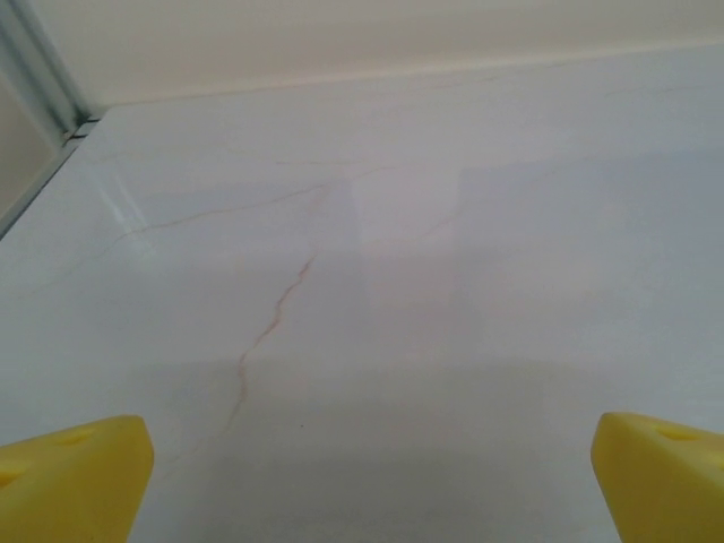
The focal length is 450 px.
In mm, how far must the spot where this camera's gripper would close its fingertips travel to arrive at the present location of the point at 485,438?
97

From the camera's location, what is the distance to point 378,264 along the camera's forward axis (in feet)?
0.798

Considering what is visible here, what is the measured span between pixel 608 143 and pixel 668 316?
0.480 ft

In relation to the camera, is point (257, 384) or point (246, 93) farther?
point (246, 93)

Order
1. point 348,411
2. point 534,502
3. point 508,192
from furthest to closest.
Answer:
point 508,192
point 348,411
point 534,502

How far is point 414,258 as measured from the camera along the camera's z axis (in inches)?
9.58

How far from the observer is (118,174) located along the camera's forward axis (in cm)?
33.8

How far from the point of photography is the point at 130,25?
38.4 centimetres

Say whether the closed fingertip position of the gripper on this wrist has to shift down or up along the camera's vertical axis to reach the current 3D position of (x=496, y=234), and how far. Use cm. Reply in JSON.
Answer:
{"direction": "up", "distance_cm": 5.5}

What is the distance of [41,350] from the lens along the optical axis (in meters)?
0.227

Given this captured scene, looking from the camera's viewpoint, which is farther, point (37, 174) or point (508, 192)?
point (37, 174)

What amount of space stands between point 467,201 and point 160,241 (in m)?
0.192

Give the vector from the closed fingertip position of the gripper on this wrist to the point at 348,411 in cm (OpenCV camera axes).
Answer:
(-0.7, 2.4, 9.3)

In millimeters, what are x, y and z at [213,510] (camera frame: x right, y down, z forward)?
(-56, 90, 165)

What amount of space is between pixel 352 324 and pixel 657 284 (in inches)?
5.89

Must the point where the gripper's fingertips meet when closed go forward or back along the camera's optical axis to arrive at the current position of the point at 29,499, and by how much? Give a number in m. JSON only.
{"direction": "back", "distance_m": 0.031}

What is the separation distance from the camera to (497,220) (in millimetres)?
257

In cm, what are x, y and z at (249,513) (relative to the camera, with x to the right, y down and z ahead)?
(-4.2, 9.0, 16.3)

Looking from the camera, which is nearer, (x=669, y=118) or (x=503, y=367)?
(x=503, y=367)

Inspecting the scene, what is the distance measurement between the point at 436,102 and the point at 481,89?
0.042 metres

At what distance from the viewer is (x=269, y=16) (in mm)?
380

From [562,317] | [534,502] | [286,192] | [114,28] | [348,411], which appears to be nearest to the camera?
[534,502]

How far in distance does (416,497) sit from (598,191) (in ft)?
0.675

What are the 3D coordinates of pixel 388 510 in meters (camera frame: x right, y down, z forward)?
(0.009, 0.086, 0.159)

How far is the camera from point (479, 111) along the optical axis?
0.344 metres

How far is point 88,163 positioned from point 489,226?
31.4 cm

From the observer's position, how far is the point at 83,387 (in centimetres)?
20.9
